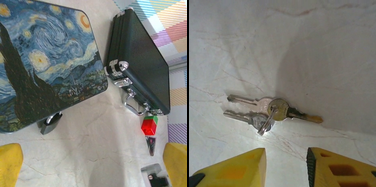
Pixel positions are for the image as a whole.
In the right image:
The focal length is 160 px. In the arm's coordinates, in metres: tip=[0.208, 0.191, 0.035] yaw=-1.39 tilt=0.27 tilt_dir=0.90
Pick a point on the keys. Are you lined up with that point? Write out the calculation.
Keys: at (266, 109)
Spot straight below the gripper: (293, 135)
Error right in the picture: about -0.020 m
Error up in the picture: about 0.019 m
Picture right, in the arm's axes = (cos(yaw), sin(yaw)) = (cos(-1.39), sin(-1.39)) = (0.180, -0.984)
Picture up, in the arm's axes = (-sin(yaw), cos(yaw)) = (0.984, 0.180)
Move = error right * picture right + error up * picture up = -0.020 * (0.180, -0.984) + 0.019 * (0.984, 0.180) = (0.015, 0.023) m
New position = tip + move = (0.208, 0.191) + (0.015, 0.023) = (0.223, 0.214) m
Distance to move = sqrt(0.015^2 + 0.023^2) = 0.027 m
Lined up (within 0.02 m)? 0.027 >= 0.02, so no
